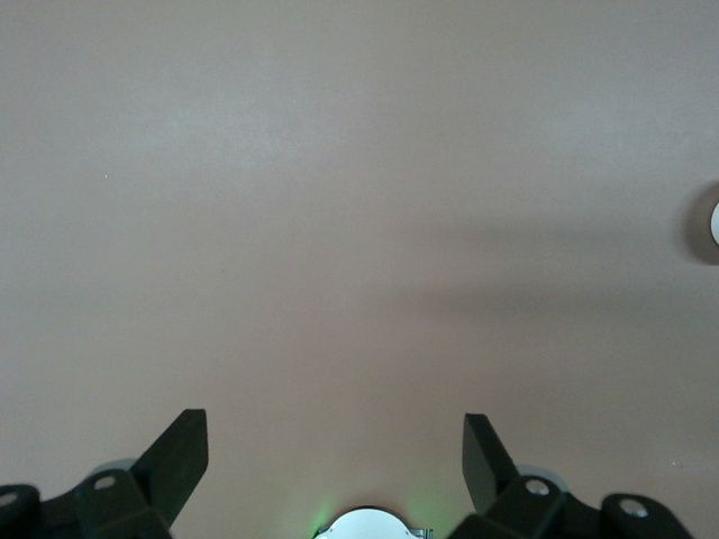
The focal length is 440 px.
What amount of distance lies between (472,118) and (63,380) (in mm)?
725

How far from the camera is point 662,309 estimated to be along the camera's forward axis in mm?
628

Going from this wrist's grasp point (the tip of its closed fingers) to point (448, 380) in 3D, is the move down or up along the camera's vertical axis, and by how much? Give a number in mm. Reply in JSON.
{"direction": "down", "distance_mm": 98}

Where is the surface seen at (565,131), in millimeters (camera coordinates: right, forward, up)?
(272, 581, 191)

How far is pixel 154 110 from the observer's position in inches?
23.11

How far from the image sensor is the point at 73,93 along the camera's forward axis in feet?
1.92

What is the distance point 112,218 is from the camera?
61.9 centimetres

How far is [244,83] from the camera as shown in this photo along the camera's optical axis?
578 millimetres

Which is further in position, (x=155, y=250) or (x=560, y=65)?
(x=155, y=250)

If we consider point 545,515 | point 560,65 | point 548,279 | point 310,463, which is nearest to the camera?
point 545,515

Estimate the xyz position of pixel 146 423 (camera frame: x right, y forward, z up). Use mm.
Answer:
(-344, 687, -238)

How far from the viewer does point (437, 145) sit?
588mm

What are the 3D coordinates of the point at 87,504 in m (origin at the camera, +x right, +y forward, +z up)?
(-0.064, 0.100, -0.053)

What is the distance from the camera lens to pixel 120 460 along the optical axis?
0.70 metres

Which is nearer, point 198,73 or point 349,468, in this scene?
point 198,73

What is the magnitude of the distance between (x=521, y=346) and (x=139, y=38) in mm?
679

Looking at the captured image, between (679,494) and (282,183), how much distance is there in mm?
781

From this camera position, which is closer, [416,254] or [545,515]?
[545,515]

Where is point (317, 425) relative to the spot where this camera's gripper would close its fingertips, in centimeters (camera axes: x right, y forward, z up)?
(-6.1, 51.6, -17.4)

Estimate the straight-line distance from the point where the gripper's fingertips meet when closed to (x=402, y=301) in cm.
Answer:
47.6

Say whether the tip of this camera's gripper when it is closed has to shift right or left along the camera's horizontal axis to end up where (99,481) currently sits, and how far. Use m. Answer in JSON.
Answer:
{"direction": "left", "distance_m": 0.055}

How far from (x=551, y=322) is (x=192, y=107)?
589 mm

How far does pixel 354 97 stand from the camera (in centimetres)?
57.8

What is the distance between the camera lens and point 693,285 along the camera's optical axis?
2.032ft

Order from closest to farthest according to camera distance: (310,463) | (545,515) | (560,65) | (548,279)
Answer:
1. (545,515)
2. (560,65)
3. (548,279)
4. (310,463)

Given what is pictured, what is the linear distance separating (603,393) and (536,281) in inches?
8.28

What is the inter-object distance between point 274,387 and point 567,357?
445 mm
